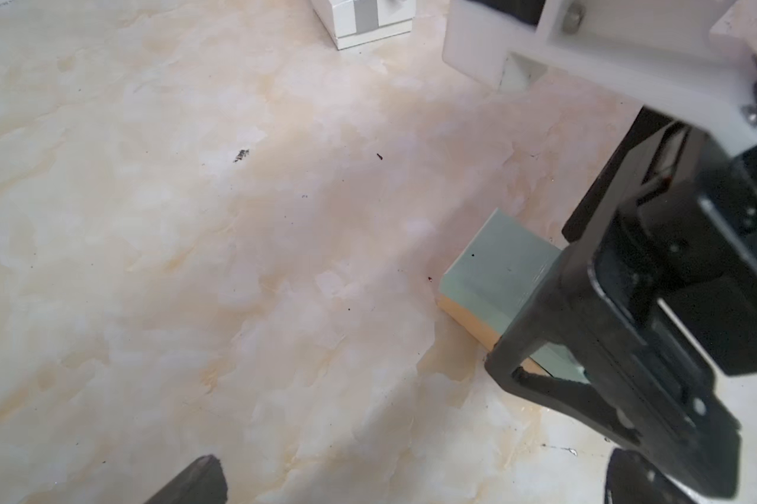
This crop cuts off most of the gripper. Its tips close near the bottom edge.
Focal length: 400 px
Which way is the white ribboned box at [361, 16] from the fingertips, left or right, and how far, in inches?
left by 1.7 inches
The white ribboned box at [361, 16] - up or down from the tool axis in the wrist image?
up
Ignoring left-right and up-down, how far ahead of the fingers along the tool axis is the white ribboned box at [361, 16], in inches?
12.5 inches
